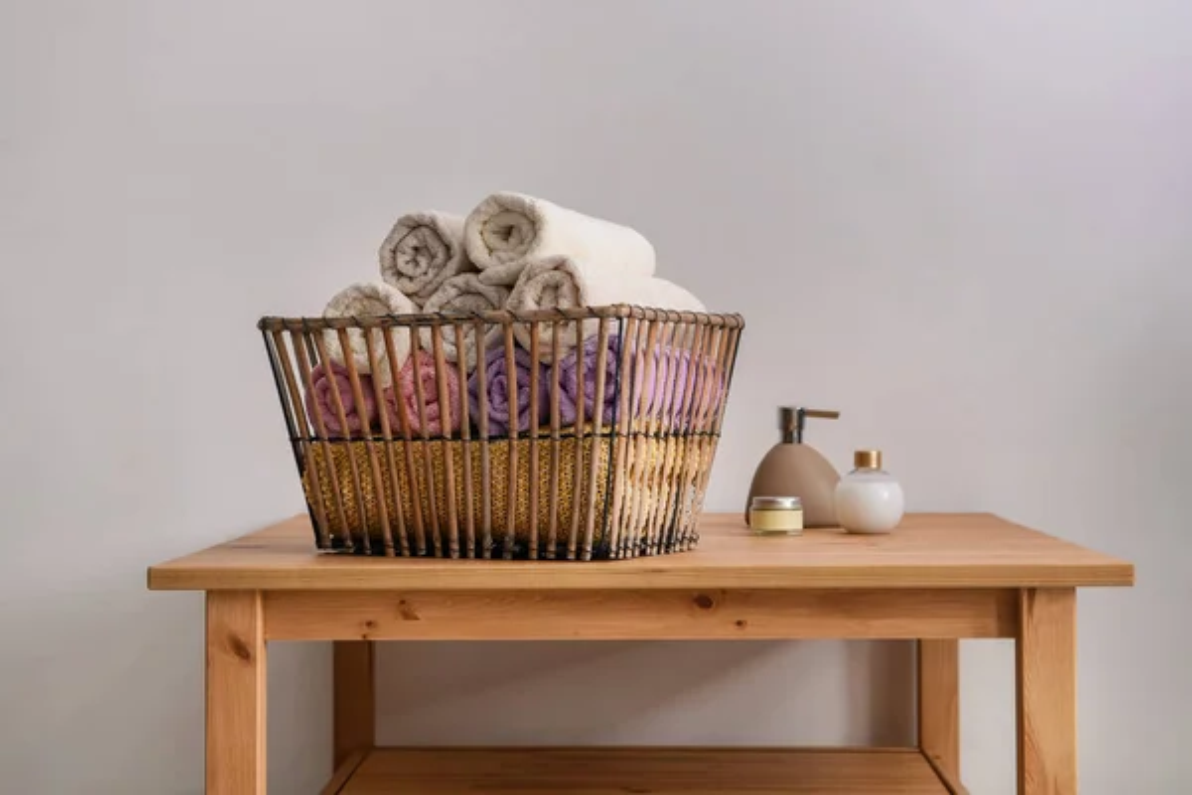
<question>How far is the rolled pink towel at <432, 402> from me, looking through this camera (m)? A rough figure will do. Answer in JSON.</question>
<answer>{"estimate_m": 2.1}</answer>
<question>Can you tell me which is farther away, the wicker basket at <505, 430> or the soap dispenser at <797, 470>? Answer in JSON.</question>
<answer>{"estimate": "soap dispenser"}</answer>
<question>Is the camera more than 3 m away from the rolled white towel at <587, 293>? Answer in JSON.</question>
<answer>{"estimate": false}</answer>
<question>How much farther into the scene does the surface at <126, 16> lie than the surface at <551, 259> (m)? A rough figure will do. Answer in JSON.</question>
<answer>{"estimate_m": 0.7}</answer>
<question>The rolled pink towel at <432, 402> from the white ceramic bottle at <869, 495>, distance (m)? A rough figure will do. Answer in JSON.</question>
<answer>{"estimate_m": 0.6}</answer>
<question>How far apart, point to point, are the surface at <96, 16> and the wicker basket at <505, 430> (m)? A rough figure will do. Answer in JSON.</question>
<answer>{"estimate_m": 1.0}</answer>
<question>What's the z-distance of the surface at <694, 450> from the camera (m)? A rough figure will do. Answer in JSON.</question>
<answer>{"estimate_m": 2.2}</answer>
